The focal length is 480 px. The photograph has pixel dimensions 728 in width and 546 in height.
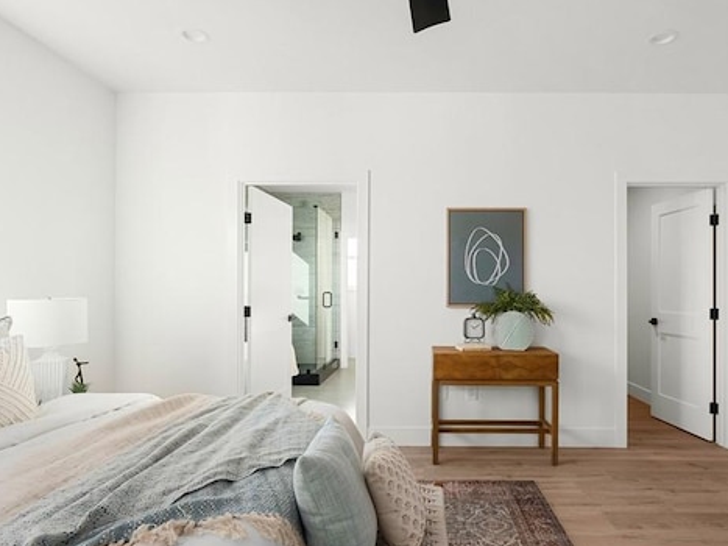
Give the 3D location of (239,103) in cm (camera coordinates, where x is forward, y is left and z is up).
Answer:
(376, 91, 126)

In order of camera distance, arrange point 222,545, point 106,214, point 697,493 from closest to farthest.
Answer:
point 222,545 < point 697,493 < point 106,214

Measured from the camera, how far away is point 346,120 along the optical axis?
366 cm

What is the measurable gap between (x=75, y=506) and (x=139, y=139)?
3.22 meters

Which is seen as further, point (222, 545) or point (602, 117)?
point (602, 117)

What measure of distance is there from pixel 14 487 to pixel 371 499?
940 mm

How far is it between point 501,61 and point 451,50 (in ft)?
1.19

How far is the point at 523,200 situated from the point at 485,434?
1.78 meters

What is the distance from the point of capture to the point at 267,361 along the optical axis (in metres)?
3.96

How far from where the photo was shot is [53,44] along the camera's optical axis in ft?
10.5

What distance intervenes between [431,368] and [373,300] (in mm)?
677

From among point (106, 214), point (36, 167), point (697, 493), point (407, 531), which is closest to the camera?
point (407, 531)

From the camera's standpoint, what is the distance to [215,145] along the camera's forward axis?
3.78m

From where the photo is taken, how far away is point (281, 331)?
420 cm

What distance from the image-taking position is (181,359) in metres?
3.77

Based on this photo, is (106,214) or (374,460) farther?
(106,214)

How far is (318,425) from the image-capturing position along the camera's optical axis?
185 centimetres

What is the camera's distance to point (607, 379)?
3378 mm

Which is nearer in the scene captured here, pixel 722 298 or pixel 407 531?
pixel 407 531

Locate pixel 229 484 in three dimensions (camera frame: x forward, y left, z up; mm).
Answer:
(1356, 366, -589)

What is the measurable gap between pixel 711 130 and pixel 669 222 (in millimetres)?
881

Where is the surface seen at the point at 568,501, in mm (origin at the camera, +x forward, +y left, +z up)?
(2511, -1141, -1274)

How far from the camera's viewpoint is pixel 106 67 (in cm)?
347
